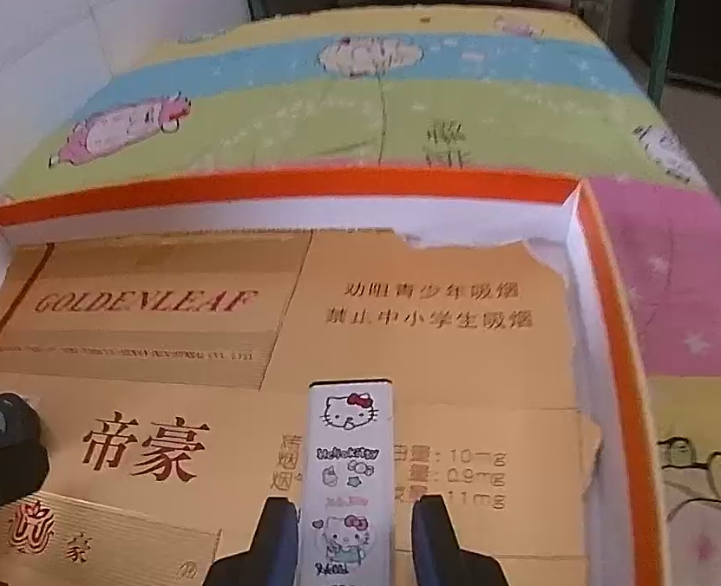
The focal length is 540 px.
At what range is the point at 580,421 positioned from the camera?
0.151 m

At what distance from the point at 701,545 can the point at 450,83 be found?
324mm

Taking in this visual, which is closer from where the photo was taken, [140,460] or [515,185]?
[140,460]

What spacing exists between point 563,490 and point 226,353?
12.2cm

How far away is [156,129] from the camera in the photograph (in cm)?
35.6

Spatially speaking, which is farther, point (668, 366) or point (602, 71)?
point (602, 71)

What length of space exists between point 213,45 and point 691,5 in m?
1.820

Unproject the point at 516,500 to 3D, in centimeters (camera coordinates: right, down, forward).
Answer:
(4.4, 5.7, 13.6)

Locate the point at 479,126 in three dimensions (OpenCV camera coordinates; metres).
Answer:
(0.070, -0.101, 0.302)

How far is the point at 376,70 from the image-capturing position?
1.257ft

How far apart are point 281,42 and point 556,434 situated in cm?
46.0

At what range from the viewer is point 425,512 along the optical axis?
0.349 ft

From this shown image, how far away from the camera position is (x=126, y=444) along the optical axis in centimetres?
16.1

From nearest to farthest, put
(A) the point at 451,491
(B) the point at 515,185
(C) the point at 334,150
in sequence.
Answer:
(A) the point at 451,491, (B) the point at 515,185, (C) the point at 334,150

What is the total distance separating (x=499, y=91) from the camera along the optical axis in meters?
0.340

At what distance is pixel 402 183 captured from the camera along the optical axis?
0.209m

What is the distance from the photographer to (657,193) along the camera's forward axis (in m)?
0.244

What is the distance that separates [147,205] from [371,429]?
0.158 m

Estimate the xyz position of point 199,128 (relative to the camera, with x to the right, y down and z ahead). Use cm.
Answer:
(-10.9, -11.5, 34.2)

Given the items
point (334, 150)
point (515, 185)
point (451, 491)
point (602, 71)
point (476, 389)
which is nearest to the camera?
point (451, 491)

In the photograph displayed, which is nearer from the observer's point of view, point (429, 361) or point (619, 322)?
point (619, 322)

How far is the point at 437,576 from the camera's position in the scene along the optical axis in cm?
8.5

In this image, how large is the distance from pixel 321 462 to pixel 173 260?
5.23 inches
